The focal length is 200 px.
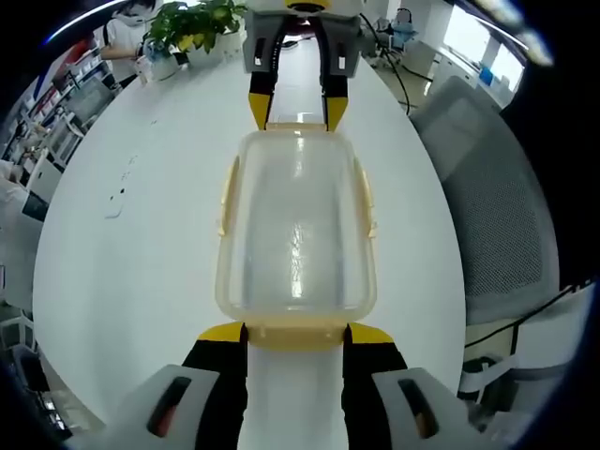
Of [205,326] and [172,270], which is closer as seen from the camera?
[205,326]

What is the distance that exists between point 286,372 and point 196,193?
26.4cm

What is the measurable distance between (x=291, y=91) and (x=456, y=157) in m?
0.379

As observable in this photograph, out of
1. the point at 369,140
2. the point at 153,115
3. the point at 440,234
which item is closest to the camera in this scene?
the point at 440,234

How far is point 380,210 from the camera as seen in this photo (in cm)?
25.5

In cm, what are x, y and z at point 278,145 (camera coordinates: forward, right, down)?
(20.2, -2.0, -9.4)

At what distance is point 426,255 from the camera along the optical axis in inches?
9.15

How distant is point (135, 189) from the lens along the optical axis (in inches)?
10.55

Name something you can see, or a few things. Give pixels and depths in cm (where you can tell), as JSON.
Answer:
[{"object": "potted plant", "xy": [192, 23]}, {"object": "end latch", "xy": [295, 330], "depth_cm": 11.0}, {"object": "clear plastic food container", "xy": [295, 230]}, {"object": "white table", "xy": [131, 262], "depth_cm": 22.1}]

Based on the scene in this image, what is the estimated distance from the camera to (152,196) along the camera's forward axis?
0.261 m

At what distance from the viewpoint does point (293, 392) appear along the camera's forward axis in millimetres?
171

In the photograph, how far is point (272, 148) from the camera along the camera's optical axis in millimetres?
200

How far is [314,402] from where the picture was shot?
6.53 inches

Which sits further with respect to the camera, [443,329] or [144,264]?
[144,264]

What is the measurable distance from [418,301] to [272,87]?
289mm

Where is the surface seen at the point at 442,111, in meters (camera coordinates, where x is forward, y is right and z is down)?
(0.277, 0.308, -0.256)

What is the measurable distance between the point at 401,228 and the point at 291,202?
157mm

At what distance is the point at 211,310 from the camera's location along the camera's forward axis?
0.205 meters
